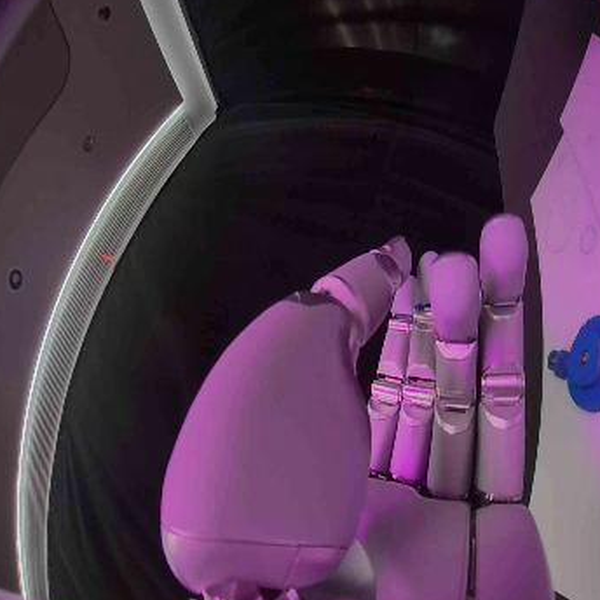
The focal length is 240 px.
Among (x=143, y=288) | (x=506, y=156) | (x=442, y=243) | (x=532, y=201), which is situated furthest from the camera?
(x=143, y=288)

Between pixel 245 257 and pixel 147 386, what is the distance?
0.512 m

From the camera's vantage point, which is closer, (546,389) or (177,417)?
(546,389)

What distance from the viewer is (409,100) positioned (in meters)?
0.789

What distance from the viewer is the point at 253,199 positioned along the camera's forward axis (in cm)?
84.8

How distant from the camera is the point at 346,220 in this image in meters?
0.678

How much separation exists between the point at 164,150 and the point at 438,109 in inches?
54.04

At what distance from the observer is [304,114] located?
94.8 cm

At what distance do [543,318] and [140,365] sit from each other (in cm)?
111.0

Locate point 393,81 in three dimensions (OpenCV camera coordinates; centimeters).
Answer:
(33.5, -72.6, 78.3)

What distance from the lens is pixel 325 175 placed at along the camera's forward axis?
769 mm

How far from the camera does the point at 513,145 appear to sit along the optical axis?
348mm

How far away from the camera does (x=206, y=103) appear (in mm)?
1264

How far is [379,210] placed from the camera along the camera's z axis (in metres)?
0.654

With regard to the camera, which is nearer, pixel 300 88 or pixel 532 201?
pixel 532 201

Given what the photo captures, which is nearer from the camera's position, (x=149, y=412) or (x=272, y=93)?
(x=149, y=412)

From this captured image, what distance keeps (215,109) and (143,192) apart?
57.2 cm

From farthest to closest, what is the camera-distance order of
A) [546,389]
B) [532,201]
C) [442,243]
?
[442,243]
[532,201]
[546,389]

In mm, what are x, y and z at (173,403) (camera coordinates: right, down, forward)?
(-417, 251, 694)

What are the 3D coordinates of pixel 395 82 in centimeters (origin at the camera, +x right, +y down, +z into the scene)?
(34.2, -71.9, 78.1)

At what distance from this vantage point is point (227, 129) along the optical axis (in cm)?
114.1

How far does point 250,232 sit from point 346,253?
1.110 ft

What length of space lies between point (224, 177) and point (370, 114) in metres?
0.626
